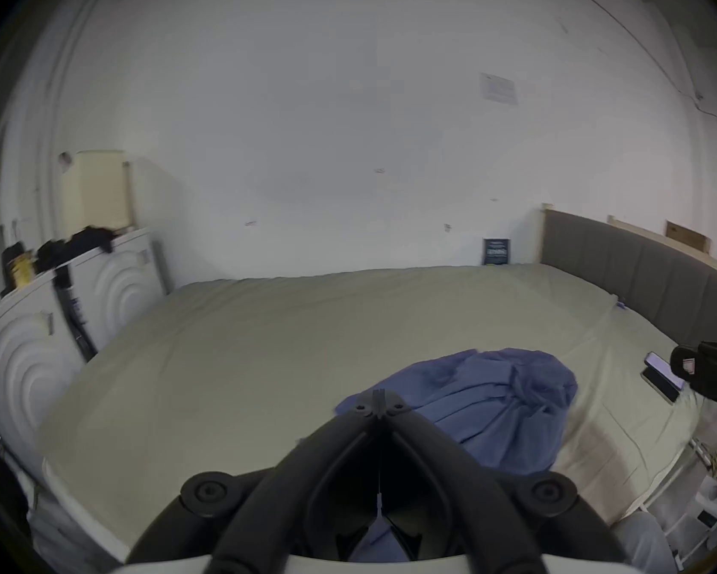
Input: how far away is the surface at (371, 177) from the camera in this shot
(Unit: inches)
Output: Roughly 42 inches.
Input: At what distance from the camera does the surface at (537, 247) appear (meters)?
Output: 1.15 meters from the camera.
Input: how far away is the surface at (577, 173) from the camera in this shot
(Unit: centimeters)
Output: I'd say 96 centimeters.
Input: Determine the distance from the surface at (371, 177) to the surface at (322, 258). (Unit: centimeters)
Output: It comes to 46 centimeters.
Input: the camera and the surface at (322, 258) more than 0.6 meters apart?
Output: yes
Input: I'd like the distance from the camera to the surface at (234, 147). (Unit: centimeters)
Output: Around 100 centimeters.
